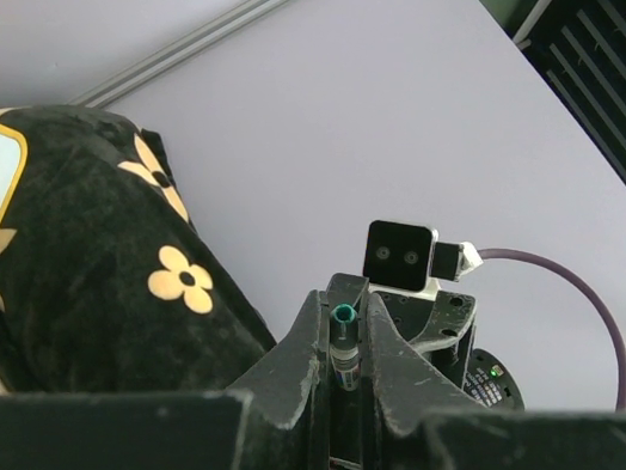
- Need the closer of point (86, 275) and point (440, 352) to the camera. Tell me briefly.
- The nearer one is point (440, 352).
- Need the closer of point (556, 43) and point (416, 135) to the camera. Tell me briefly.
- The nearer one is point (416, 135).
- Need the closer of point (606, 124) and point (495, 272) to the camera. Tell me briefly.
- The nearer one is point (495, 272).
